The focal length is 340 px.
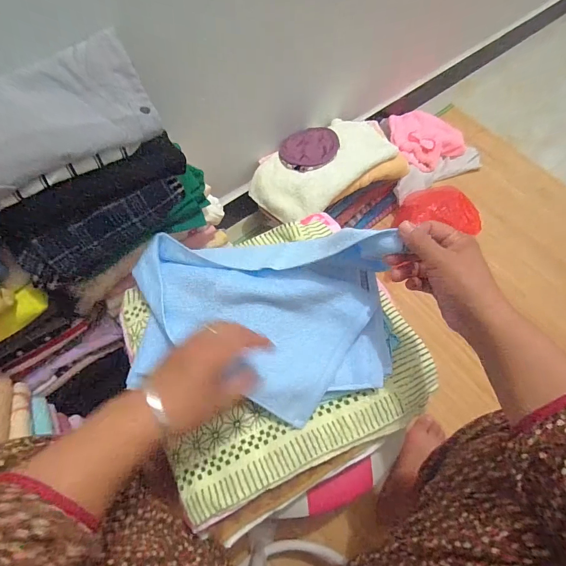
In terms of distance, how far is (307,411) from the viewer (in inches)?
16.38

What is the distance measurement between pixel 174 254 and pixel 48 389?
0.382m

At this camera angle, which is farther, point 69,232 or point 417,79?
point 417,79

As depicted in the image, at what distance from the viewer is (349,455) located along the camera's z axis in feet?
1.410

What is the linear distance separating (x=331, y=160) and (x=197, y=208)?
0.353m

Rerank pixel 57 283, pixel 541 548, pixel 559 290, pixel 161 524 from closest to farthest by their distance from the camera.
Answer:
pixel 541 548
pixel 161 524
pixel 57 283
pixel 559 290

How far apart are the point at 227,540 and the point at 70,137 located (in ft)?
1.672

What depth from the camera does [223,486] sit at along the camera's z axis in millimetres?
387

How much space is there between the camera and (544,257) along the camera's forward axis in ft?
3.426

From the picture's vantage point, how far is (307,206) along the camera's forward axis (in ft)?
2.446

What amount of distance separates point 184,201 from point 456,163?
84.6cm

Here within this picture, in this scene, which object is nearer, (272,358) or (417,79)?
(272,358)

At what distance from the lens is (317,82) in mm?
900

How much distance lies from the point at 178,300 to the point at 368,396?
27.5cm

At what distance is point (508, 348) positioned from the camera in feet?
0.928

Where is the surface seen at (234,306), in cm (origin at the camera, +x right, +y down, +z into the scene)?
(-6.2, 3.0, 42.5)

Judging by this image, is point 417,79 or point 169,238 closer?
point 169,238

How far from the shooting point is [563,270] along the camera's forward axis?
100.7cm

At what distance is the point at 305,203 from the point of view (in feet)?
2.447

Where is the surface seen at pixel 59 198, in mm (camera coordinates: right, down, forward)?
(-277, -105, 419)

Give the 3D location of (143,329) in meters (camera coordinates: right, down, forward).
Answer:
(-0.194, 0.065, 0.469)

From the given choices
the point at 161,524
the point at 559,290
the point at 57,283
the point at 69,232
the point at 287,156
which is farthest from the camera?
the point at 559,290

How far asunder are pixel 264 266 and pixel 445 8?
40.89 inches
